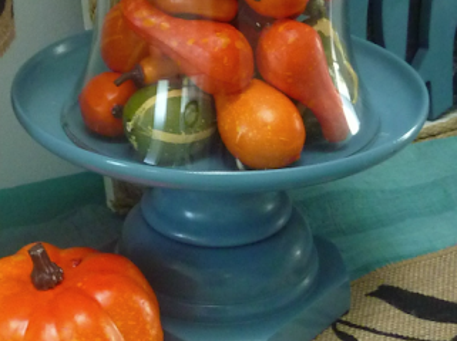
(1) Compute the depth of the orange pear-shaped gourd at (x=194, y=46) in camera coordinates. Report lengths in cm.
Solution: Close to 79.5 cm.
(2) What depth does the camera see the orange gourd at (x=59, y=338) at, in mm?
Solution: That's 764 mm.
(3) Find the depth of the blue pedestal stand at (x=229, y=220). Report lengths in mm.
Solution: 854 mm, roughly.
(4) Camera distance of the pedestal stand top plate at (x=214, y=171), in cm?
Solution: The pedestal stand top plate at (x=214, y=171) sits about 78.5 cm away.
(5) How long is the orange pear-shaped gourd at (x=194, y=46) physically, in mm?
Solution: My estimate is 86 mm.
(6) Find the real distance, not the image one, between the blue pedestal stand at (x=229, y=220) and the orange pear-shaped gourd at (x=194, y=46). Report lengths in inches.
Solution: Somewhere around 4.9 in.
